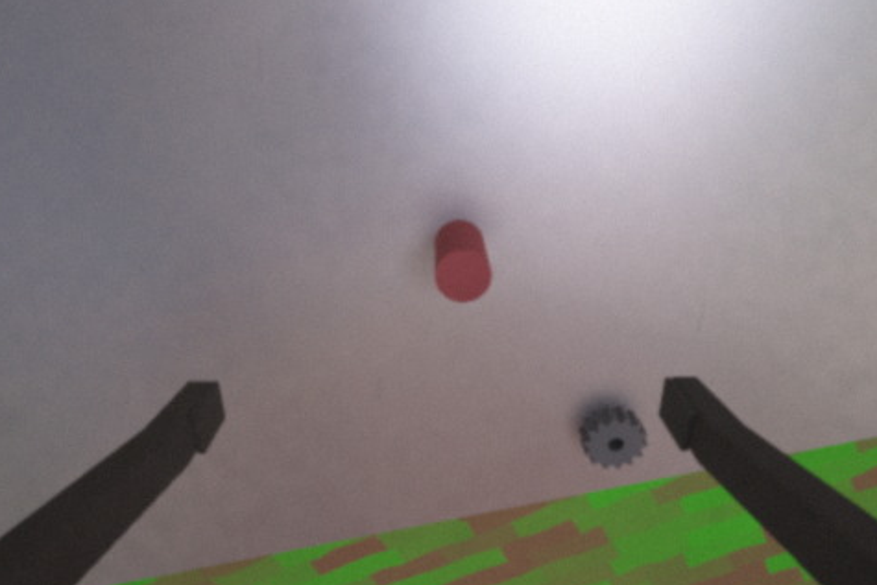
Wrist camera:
Gripper-to-cylinder at (460, 261) alignment offset, please.
right: 0.8 centimetres; up: 0.6 centimetres
Give the horizontal offset in the image from the fingertips to the gear at (613, 436).
right: 8.5 centimetres
What do the fingertips have to move, sideways, up/down and forward/back, to reach the surface at (477, 163)?
right: 1.5 centimetres; up: 3.5 centimetres; forward: 12.0 centimetres
vertical offset, wrist-cam image, gripper line to the gear at (613, 436)
down: 9.2 centimetres
For a straight-on approach to the surface at (24, 11), what lateral and vertical repositioning does the gripper need first?
left: 15.1 centimetres; up: 8.9 centimetres
Gripper-frame vertical error to the surface at (756, 143)?
up: 4.3 centimetres
